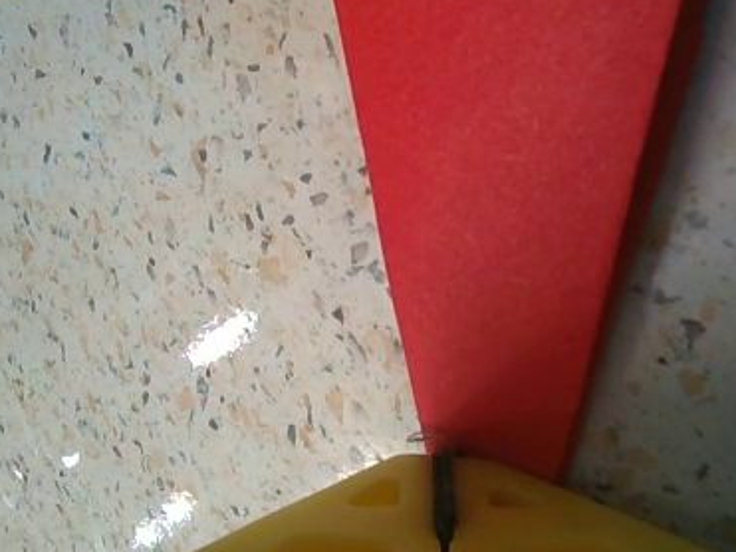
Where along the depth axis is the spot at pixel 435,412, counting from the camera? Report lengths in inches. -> I'd estimate 3.6in.
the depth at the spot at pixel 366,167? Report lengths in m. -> It's roughly 0.088m from the lens.
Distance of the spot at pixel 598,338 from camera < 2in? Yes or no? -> No
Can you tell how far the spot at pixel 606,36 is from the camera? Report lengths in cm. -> Somewhere near 6.4cm.
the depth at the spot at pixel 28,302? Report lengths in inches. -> Roughly 6.6in.
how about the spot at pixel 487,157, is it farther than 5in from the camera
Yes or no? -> No
